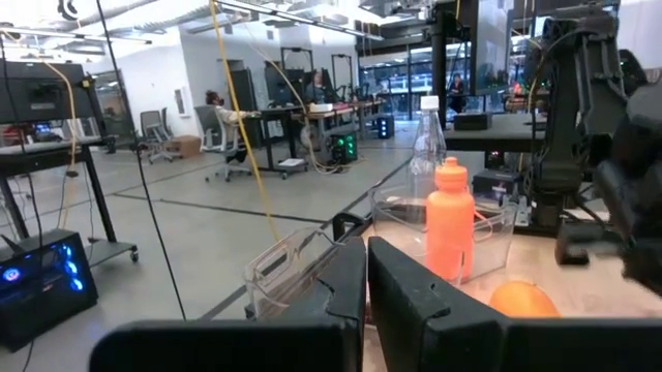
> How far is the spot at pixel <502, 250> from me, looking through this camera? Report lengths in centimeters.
55.4 cm
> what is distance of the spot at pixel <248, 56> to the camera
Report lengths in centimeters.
539.7 cm
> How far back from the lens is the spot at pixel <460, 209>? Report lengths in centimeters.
49.5 cm
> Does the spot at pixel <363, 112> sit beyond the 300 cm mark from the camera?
yes
